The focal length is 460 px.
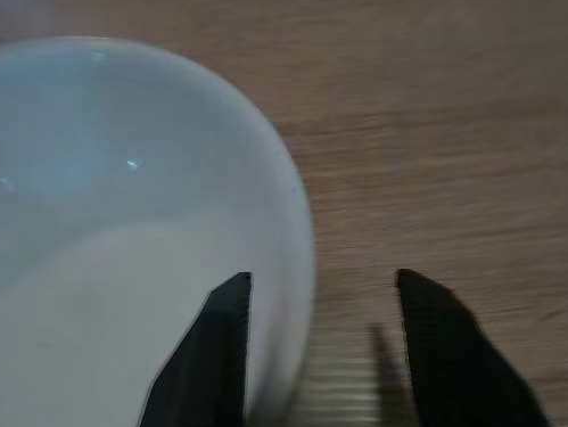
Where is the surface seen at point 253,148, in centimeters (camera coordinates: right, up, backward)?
(-0.7, 1.5, -11.1)

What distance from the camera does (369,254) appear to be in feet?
0.46

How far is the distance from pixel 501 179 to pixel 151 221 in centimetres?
10.9

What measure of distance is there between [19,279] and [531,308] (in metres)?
0.15

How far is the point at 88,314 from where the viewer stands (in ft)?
0.44

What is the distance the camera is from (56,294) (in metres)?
0.14

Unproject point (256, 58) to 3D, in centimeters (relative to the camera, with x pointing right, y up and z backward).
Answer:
(-1.1, 6.0, -18.4)

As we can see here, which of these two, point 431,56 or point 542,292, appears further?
point 431,56

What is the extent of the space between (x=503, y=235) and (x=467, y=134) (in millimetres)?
37

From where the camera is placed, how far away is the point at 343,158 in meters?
0.16

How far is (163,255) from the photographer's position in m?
0.14

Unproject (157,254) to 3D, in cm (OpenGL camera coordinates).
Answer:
(-3.7, -1.2, -13.6)

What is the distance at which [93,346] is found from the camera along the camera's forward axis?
13.2 centimetres

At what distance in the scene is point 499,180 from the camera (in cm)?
14.7

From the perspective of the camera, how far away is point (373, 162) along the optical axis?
15.4cm

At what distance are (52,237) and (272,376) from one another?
0.304 feet

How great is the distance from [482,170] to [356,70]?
58 millimetres

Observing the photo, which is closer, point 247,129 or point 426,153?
point 247,129

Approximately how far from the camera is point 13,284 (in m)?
0.14
